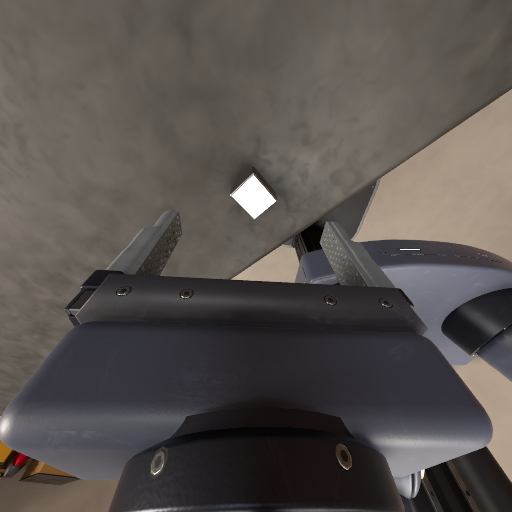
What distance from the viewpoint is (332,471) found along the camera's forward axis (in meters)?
0.03

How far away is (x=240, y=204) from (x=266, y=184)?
0.150 ft

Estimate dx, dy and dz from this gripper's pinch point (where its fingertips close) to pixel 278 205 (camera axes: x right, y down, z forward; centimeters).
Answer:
(3.8, -5.8, 16.8)

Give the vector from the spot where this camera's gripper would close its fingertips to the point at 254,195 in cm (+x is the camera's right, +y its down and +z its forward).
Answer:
(0.0, -6.0, 11.9)

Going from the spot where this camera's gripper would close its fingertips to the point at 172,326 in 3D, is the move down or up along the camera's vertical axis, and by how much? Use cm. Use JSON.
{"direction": "down", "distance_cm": 4.3}

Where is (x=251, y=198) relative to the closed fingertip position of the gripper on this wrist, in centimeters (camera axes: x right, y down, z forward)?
(-0.4, -5.7, 12.2)

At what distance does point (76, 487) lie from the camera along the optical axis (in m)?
4.13

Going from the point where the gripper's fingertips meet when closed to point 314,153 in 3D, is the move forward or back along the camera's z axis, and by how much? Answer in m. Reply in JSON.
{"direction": "forward", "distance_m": 0.125}

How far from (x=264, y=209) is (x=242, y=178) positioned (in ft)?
0.17

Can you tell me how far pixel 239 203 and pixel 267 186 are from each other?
0.148ft

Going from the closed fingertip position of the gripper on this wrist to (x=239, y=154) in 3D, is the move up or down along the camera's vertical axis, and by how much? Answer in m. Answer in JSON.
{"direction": "up", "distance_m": 0.118}

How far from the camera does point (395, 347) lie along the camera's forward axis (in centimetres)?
6.0

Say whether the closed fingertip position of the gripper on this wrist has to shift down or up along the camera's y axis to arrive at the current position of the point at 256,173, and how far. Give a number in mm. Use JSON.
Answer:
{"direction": "up", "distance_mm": 88}

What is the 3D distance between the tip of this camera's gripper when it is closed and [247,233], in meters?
0.20

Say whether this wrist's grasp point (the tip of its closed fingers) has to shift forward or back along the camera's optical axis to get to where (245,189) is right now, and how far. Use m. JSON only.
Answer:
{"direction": "forward", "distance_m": 0.114}

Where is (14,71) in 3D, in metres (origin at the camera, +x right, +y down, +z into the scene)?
(-0.271, -0.207, 0.232)

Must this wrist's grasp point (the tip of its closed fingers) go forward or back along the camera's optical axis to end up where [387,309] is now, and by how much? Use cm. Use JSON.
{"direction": "back", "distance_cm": 9.0}

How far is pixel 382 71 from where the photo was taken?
0.780ft

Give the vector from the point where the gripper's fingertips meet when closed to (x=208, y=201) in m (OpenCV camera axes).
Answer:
(-0.072, -0.063, 0.163)

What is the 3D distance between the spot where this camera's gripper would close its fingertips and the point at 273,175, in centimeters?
17.3
